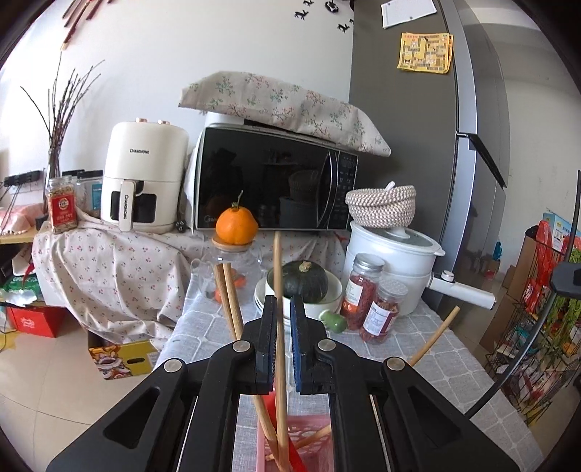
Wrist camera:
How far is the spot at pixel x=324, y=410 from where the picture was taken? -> Roughly 236 mm.
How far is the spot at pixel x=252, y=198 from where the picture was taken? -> Roughly 546 mm.
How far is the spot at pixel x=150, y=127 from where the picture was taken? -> Roughly 418 mm.
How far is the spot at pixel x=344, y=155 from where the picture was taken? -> Roughly 602 mm.
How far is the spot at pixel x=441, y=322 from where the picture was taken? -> Roughly 439 mm.
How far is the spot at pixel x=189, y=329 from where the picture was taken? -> Roughly 346 mm.
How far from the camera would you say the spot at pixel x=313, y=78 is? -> I'd estimate 787 mm.
